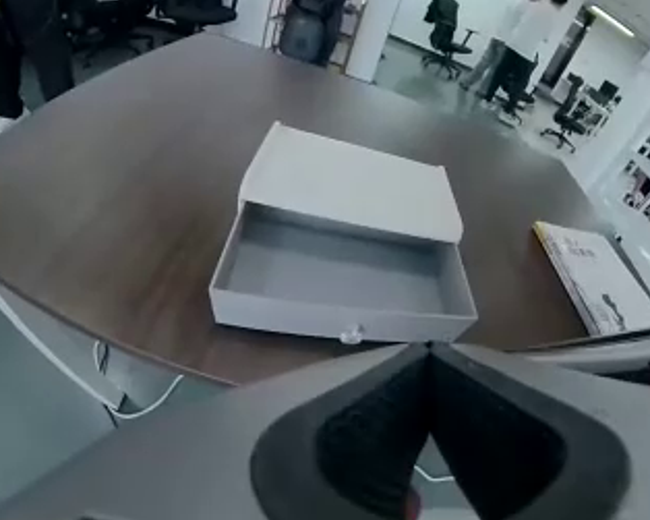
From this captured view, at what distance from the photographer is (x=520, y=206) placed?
545 mm

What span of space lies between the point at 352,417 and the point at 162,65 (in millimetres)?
792

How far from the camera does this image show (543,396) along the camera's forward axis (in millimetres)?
63

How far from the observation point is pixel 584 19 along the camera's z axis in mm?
3057

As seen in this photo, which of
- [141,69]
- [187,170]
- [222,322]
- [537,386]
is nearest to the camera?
[537,386]

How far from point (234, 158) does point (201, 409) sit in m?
0.44

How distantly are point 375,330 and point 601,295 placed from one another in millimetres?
395

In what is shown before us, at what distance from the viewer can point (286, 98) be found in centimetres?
62.5

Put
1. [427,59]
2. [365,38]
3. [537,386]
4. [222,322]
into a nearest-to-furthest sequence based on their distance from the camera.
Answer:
[537,386], [222,322], [365,38], [427,59]

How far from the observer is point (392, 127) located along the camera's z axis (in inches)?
25.19

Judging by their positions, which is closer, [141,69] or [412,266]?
[412,266]

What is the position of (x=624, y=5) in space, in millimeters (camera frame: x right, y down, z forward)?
(4832, -4245, 2521)

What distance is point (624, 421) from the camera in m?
0.05

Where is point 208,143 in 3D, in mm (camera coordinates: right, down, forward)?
(-187, -171, 472)

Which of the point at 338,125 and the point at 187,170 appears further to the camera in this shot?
the point at 338,125

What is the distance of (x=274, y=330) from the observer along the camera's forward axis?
30.7 centimetres

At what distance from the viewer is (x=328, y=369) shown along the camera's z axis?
98 mm

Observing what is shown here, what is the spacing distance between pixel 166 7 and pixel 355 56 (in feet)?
5.27

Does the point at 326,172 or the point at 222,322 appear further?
the point at 326,172

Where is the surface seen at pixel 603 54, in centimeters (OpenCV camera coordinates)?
(480.3, -358.1, 329.3)

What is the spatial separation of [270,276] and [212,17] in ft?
8.35

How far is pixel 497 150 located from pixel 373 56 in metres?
2.31

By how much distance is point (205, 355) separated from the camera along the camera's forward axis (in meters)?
0.29
